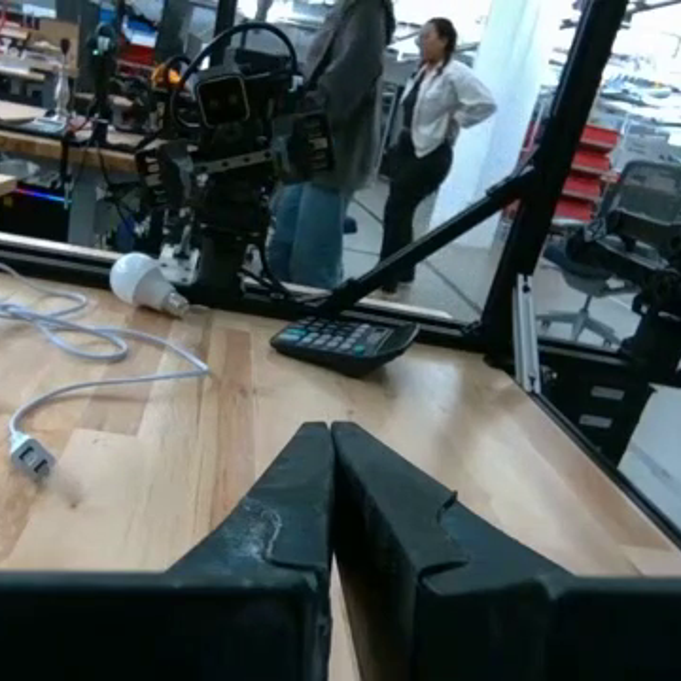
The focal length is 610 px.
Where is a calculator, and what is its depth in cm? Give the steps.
Location: (345, 347)
Edges: (271, 343), (401, 351)
Span in the image = sqrt((401 - 271)^2 + (351 - 343)^2) = 130 px
Real span: about 13.9 cm
Depth = focal length * real span / span in the image = 610 * 13.9 / 130 = 65.2 cm
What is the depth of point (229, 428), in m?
0.492
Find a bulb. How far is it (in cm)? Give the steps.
Location: (139, 284)
Edges: (118, 260), (173, 314)
Span in the image = sqrt((173 - 118)^2 + (314 - 260)^2) = 77 px
Real span: about 8.8 cm
Depth = focal length * real span / span in the image = 610 * 8.8 / 77 = 69.7 cm
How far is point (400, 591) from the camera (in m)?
0.065
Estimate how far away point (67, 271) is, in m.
0.744
